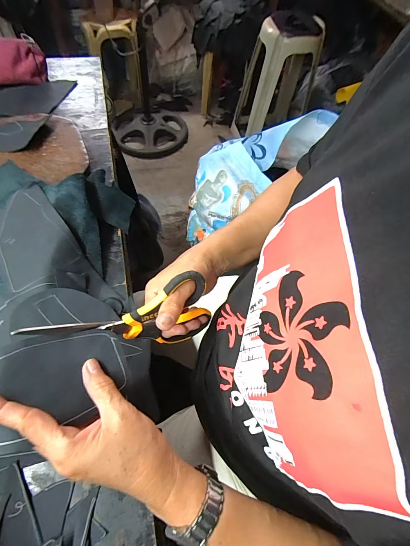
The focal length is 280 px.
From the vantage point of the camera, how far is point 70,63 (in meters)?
0.698

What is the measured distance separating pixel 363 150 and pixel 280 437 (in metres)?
0.208

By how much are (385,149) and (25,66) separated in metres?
0.751

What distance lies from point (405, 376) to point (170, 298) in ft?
0.628

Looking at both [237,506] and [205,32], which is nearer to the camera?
[237,506]

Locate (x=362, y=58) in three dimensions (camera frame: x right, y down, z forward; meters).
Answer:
(0.777, -1.065, 1.569)

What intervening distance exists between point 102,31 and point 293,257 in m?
1.934

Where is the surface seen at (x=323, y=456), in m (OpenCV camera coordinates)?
(0.071, 0.112, 0.164)

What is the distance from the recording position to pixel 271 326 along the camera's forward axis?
0.733 ft

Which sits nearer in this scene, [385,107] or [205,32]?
[385,107]

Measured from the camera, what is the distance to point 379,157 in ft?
0.630

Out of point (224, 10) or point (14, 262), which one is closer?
point (14, 262)

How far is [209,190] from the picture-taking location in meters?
0.608

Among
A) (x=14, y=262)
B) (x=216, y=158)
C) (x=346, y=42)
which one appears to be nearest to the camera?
(x=14, y=262)

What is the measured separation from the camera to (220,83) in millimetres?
1879

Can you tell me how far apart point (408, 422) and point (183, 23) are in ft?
6.822

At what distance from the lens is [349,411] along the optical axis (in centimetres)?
16.0

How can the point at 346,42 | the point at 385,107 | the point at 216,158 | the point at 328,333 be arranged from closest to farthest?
the point at 328,333 < the point at 385,107 < the point at 216,158 < the point at 346,42

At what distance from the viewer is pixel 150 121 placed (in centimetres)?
173.4

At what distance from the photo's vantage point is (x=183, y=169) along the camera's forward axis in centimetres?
164.4

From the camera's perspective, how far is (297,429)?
0.593 feet

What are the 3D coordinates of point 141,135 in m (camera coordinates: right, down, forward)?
(-0.396, -0.822, 1.733)

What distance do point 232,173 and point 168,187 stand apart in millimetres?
1074
